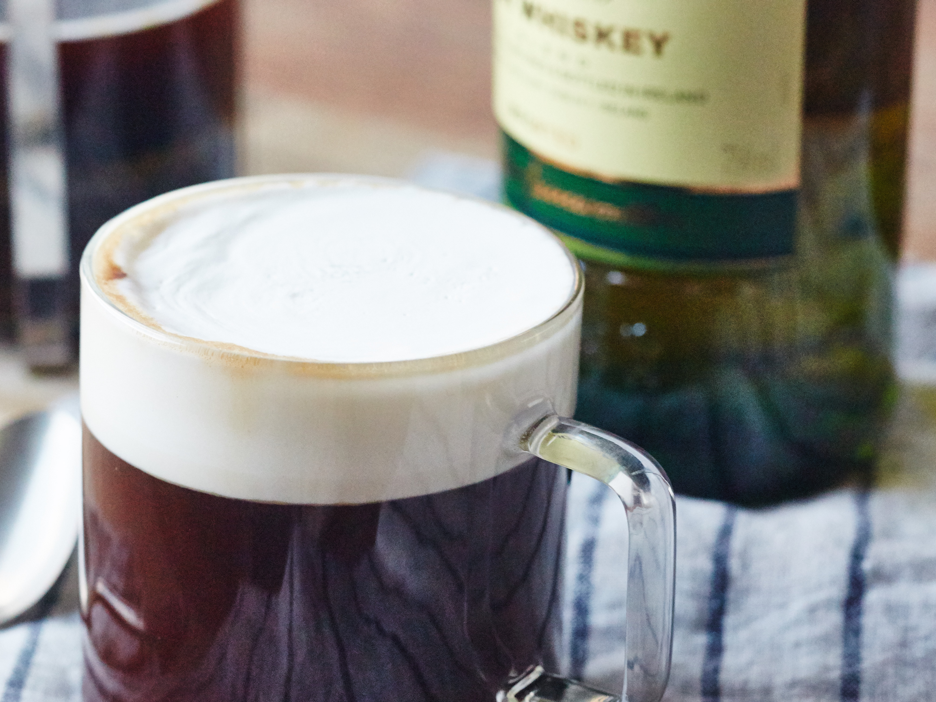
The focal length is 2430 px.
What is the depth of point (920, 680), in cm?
45.5
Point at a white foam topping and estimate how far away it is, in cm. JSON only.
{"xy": [322, 316], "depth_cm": 39.5}
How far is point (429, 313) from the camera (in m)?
0.396
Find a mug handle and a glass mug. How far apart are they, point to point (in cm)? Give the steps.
Mug handle: at (641, 584), depth ≈ 39.7 cm
Glass mug: at (344, 568), depth ≈ 39.1 cm
Difference across the image ≈ 4.9 cm
Depth difference = 39.7 − 39.1 = 0.6 cm
Distance = √(difference across the image² + depth difference²) = √(4.9² + 0.6²) = 4.9 cm
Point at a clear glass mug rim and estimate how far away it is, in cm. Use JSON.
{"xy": [309, 363], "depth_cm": 37.6}
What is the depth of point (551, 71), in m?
0.491
